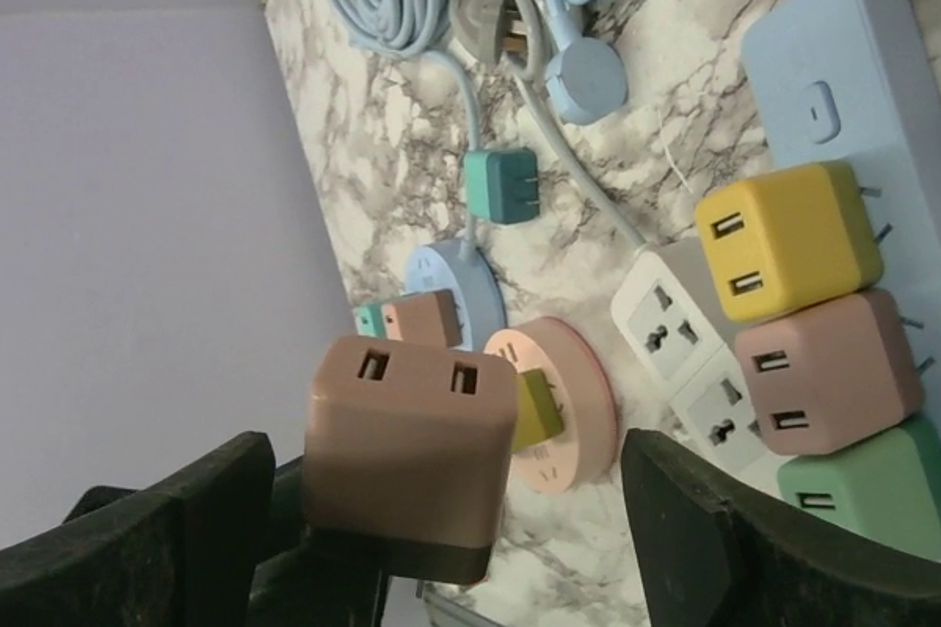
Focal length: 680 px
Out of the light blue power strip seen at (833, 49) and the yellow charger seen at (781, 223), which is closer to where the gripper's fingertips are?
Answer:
The yellow charger
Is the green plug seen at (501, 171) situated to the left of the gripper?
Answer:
No
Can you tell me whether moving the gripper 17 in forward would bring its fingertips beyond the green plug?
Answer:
Yes
